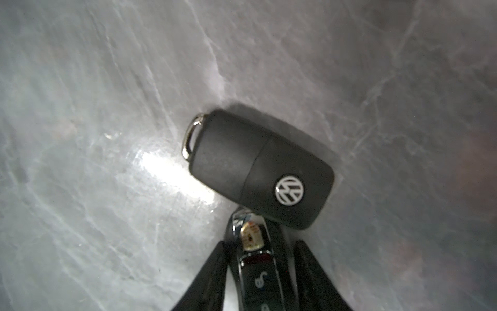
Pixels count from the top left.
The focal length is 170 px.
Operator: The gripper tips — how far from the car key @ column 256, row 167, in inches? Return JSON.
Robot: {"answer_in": 2.1}
